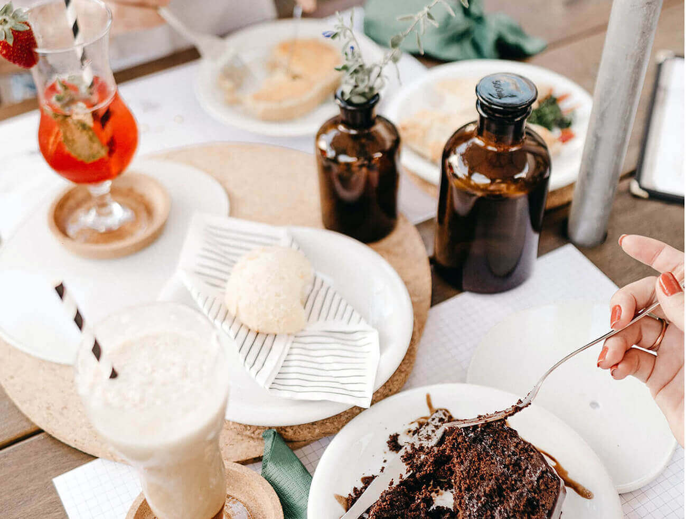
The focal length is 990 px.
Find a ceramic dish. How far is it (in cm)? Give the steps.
Location: (461, 403)
Edges: (329, 444), (595, 455)
Size in pixels = sqrt((595 - 329)**2 + (455 - 444)**2) = 266 px
True size ~ 18.1 cm
Distance = focal length * true size / size in pixels = 990 * 18.1 / 266 = 67.4 cm
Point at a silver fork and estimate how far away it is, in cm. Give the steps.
Location: (542, 378)
Edges: (443, 427), (659, 304)
Size in pixels = sqrt((659 - 443)**2 + (427 - 304)**2) = 249 px
True size ~ 17.0 cm
Distance = focal length * true size / size in pixels = 990 * 17.0 / 249 = 67.6 cm
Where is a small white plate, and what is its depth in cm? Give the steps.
Location: (359, 293)
Edges: (227, 418), (388, 264)
Size in pixels = sqrt((388 - 227)**2 + (418 - 264)**2) = 223 px
True size ~ 17.5 cm
Distance = focal length * true size / size in pixels = 990 * 17.5 / 223 = 77.7 cm
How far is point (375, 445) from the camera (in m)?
0.68
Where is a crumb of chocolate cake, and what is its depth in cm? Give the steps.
Location: (469, 477)
Edges: (354, 489), (555, 475)
Size in pixels = sqrt((555 - 354)**2 + (489 - 475)**2) = 201 px
True size ~ 13.2 cm
Distance = focal length * true size / size in pixels = 990 * 13.2 / 201 = 65.0 cm
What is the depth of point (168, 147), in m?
0.99
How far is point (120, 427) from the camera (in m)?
0.55
